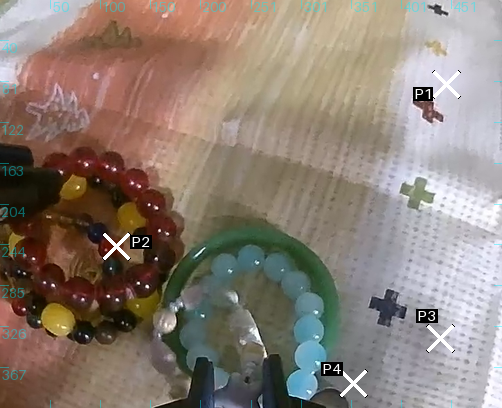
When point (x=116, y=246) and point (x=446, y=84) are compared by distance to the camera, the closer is point (x=116, y=246).
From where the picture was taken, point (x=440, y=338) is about 6.4 in away.
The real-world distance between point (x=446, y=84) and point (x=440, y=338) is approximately 5.8 in.
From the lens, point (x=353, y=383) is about 6.1 in away.
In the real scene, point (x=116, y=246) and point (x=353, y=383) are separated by 4.6 in, point to point.
